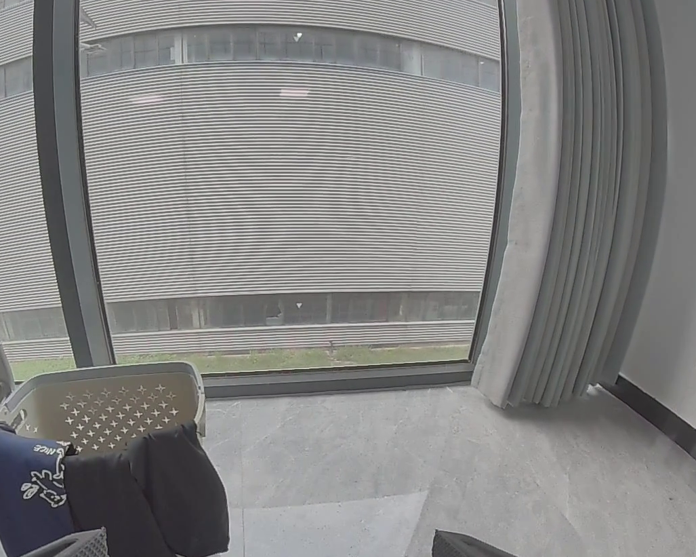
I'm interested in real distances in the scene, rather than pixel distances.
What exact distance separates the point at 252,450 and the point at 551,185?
1.170m

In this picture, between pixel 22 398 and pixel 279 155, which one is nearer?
pixel 22 398

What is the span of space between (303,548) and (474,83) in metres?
1.502

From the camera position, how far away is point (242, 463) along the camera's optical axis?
0.819 metres

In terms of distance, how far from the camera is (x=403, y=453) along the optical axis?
93.8 cm

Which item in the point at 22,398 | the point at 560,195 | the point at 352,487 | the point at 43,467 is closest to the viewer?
the point at 43,467

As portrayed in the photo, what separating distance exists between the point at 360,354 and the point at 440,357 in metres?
0.360

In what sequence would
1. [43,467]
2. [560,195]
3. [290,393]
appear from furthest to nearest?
[290,393] → [560,195] → [43,467]

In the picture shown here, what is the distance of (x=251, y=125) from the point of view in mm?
1049

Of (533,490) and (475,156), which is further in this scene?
(475,156)

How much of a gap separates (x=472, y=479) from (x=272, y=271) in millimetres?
874

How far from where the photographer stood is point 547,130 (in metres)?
1.026

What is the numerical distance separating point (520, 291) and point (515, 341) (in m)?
0.162

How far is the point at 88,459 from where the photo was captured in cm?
36.7

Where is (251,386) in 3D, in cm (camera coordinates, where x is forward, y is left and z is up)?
(114.8, 32.8, -36.9)

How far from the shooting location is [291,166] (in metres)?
1.114

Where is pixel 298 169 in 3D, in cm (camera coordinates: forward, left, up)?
(112.3, 14.6, 34.9)

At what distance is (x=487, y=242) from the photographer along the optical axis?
54.74 inches

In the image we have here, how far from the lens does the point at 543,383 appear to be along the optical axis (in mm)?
1196

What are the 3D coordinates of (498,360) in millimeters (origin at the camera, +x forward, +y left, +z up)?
(1198, -529, -263)

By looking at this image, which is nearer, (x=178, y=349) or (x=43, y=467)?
(x=43, y=467)

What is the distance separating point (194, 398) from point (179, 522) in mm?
266

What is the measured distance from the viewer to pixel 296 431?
3.242 ft
